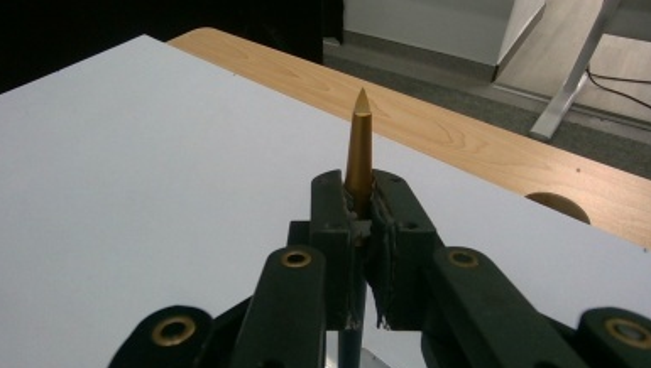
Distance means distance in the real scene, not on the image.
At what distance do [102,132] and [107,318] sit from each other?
0.209m

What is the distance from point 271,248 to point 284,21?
1260 millimetres

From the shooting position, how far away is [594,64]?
1.592m

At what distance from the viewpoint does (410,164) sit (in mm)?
303

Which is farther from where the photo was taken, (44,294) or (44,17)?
(44,17)

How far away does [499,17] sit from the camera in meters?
1.396

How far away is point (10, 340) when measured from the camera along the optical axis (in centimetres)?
21.3

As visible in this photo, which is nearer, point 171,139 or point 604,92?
point 171,139

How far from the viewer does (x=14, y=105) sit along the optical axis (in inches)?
15.76

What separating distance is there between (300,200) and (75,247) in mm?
165

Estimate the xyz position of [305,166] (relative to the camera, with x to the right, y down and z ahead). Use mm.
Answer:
(-17, -15, 307)

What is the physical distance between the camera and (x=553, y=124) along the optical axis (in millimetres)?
1282

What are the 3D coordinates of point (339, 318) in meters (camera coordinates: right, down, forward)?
(0.003, 0.029, 0.080)

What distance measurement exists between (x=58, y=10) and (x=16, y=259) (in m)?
0.813

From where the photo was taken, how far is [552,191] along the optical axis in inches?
11.78

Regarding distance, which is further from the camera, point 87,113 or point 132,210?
point 87,113

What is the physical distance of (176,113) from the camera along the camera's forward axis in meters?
0.372
